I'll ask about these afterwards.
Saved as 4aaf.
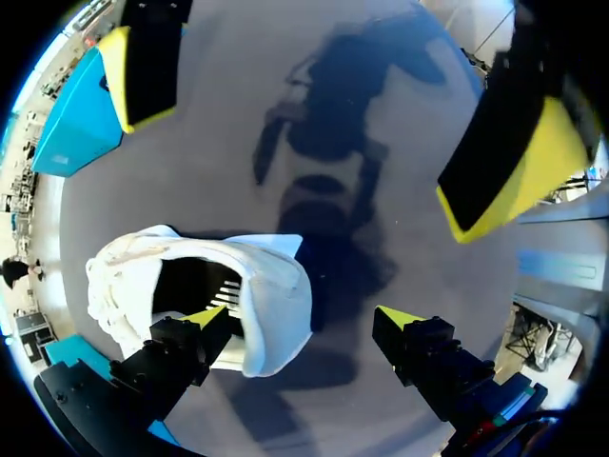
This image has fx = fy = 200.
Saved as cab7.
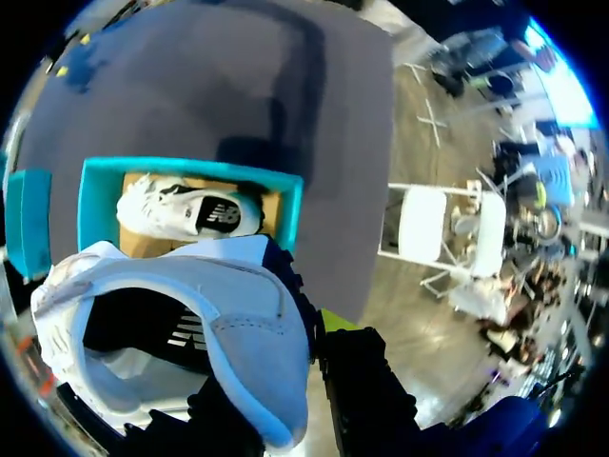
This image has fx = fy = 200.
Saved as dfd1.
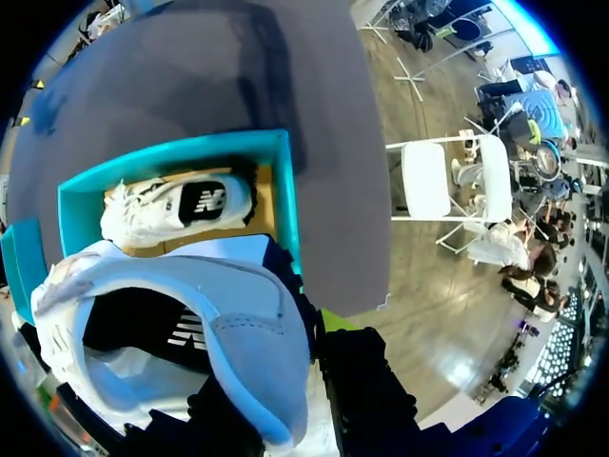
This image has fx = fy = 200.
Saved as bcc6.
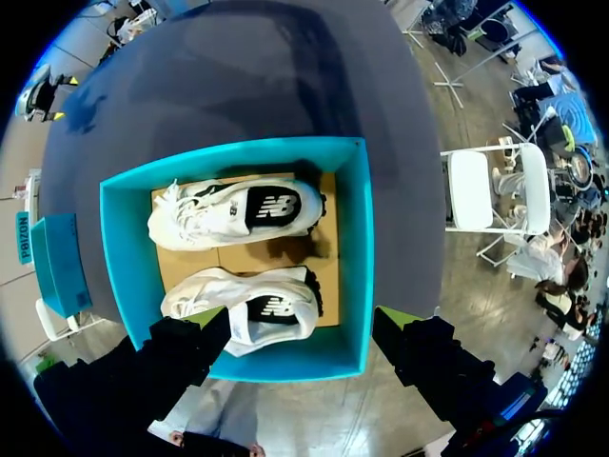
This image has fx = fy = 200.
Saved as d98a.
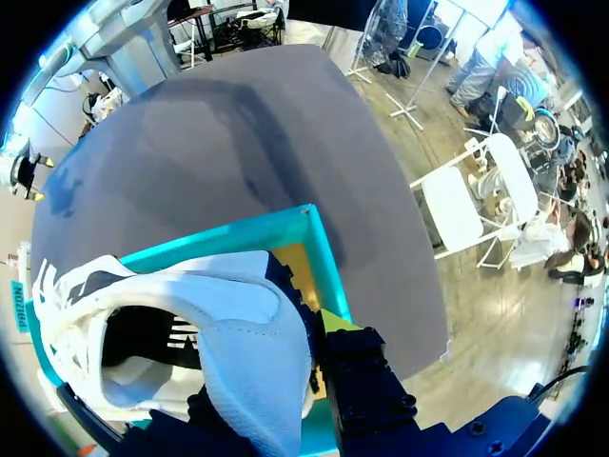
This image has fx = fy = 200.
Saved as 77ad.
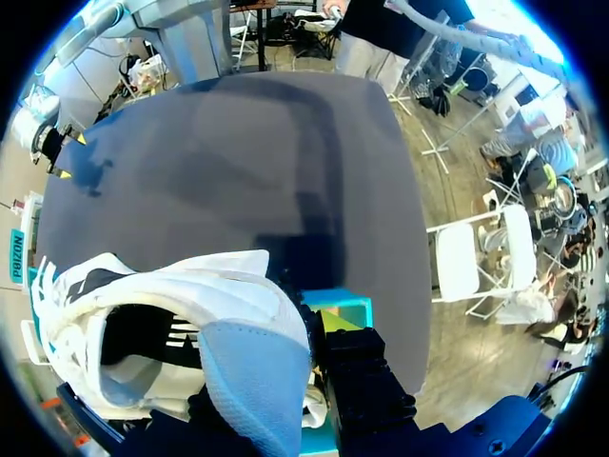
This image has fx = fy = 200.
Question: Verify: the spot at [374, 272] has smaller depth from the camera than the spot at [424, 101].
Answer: yep

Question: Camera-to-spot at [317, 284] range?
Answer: about 38.2 centimetres

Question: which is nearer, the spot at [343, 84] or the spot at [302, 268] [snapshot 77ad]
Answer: the spot at [302, 268]

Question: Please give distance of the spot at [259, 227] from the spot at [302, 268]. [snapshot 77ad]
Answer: about 11.8 centimetres

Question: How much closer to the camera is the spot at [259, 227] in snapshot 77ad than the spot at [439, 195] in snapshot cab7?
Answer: 52.4 centimetres

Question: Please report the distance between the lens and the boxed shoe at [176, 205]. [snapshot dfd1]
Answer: about 20.4 centimetres

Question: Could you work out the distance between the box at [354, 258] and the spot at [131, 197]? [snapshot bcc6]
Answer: about 38.0 centimetres

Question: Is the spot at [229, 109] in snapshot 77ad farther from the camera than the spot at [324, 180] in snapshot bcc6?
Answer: yep

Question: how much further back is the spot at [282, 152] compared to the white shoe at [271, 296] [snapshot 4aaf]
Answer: about 10.4 centimetres

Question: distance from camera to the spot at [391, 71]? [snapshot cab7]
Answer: about 39.6 centimetres

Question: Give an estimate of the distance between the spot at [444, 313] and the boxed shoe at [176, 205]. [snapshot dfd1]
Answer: about 240.4 centimetres

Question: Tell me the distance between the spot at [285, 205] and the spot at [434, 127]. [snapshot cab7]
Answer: about 181.7 centimetres

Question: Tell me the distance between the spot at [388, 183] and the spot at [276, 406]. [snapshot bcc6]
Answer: about 198.0 centimetres

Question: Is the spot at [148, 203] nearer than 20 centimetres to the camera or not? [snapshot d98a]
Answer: nope

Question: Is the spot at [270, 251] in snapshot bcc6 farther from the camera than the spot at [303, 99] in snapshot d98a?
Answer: nope

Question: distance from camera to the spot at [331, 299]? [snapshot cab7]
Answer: about 44.1 centimetres

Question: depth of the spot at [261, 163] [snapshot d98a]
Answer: about 35.0 centimetres

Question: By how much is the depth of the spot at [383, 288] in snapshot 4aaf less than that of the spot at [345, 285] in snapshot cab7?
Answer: 26.0 centimetres

